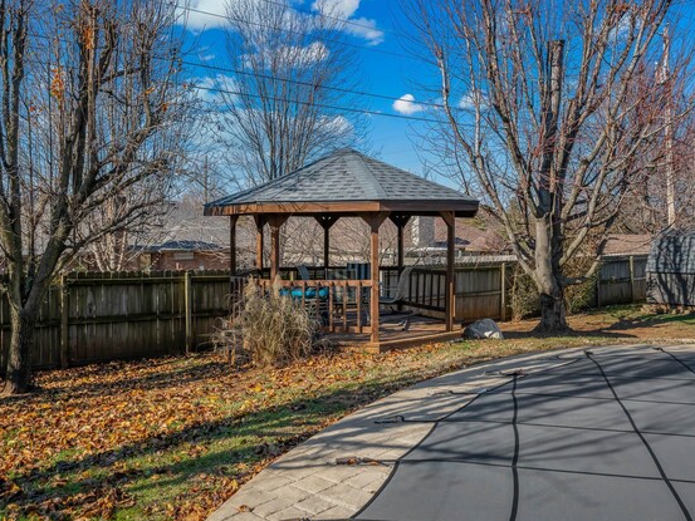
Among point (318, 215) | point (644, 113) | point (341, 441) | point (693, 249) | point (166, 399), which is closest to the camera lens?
point (341, 441)

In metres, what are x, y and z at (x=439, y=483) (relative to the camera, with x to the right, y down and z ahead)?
(0.54, 1.30, 3.70)

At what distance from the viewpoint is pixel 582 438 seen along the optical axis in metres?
4.40

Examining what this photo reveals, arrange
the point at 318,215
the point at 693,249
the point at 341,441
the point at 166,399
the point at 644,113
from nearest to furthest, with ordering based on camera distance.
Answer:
the point at 341,441 < the point at 166,399 < the point at 644,113 < the point at 318,215 < the point at 693,249

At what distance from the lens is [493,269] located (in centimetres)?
1430

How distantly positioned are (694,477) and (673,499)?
387mm

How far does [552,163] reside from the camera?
10.1 m

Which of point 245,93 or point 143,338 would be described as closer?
point 143,338

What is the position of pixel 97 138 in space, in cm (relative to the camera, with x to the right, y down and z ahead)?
(-312, -152, 805)

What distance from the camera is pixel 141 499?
3870mm

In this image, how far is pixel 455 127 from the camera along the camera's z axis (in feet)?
35.1

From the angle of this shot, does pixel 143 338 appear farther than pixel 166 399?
Yes

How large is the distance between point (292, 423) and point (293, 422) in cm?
4

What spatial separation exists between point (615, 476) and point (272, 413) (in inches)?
118

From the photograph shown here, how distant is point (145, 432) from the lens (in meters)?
5.35

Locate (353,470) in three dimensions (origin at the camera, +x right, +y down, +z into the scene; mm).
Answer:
(41, 1339, 4068)

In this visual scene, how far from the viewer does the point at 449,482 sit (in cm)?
372

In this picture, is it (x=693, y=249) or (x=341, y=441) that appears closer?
(x=341, y=441)

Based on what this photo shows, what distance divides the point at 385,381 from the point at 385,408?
1.24 metres

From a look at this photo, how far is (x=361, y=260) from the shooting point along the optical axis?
18215mm

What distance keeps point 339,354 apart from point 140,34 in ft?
15.4

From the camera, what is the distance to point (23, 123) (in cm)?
912

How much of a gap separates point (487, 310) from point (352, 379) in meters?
7.94
